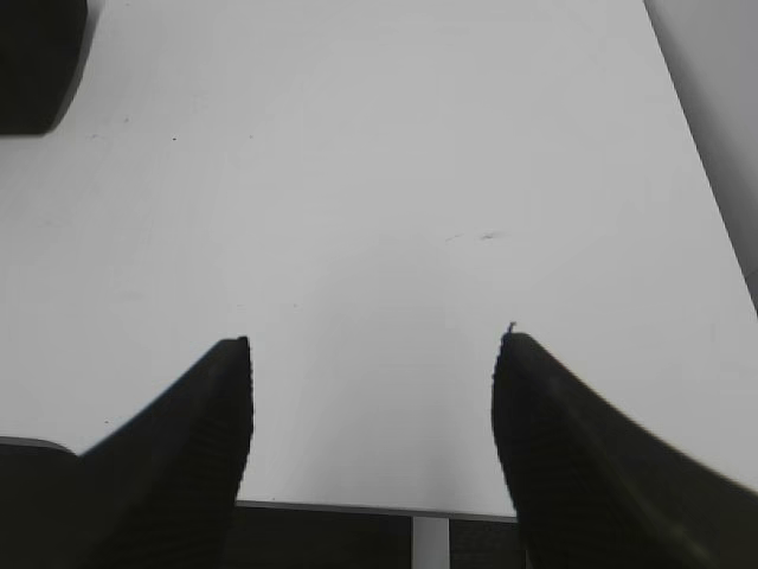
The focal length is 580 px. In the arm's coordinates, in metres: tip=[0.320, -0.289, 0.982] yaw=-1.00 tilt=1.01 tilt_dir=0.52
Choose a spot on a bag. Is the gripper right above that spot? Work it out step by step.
Bag: pixel (37, 58)
Spot straight below the gripper: (343, 527)
Error right in the image ≈ -0.208 m
Error up in the image ≈ 0.288 m
Image right, in the arm's axes = (cos(yaw), sin(yaw)) = (cos(-1.00), sin(-1.00)) = (0.540, -0.841)
Image up, in the arm's axes = (-sin(yaw), cos(yaw)) = (0.841, 0.540)
Move = error right * image right + error up * image up = -0.208 * (0.540, -0.841) + 0.288 * (0.841, 0.540) = (0.130, 0.330) m
Goal = tip + move = (0.320, -0.289) + (0.130, 0.330) = (0.450, 0.041) m
Distance to move = sqrt(0.130^2 + 0.330^2) = 0.355 m
Lined up (within 0.02 m)? 0.355 >= 0.02, so no
